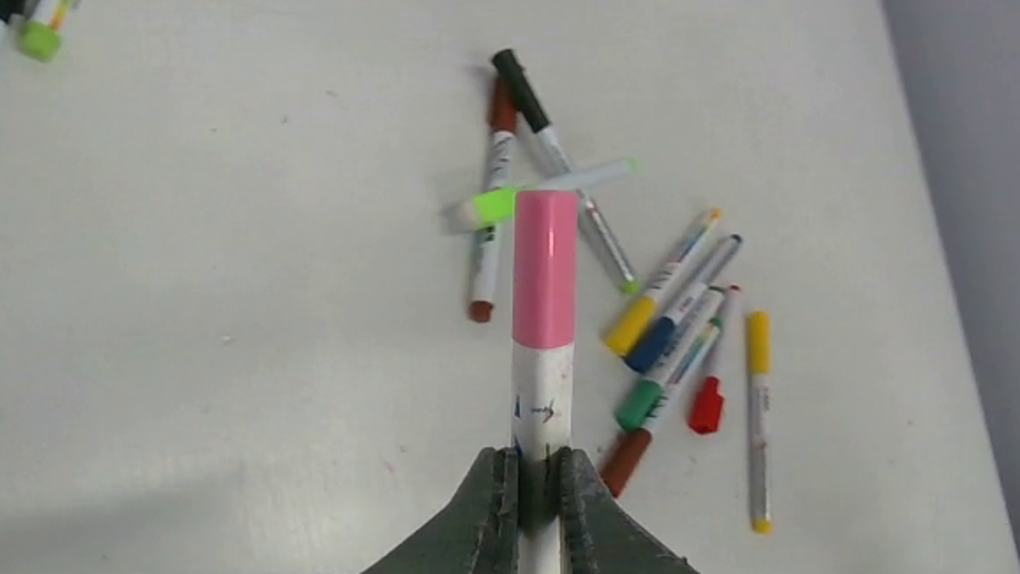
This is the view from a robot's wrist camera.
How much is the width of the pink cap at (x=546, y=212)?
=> approx. 12 mm
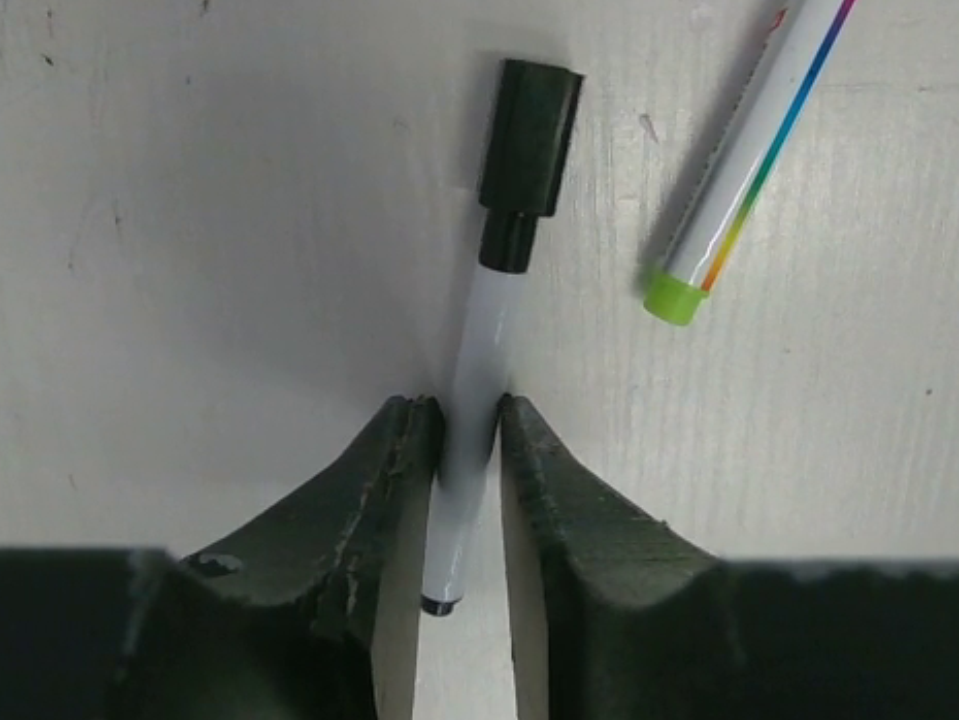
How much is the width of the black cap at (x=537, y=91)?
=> approx. 13 mm
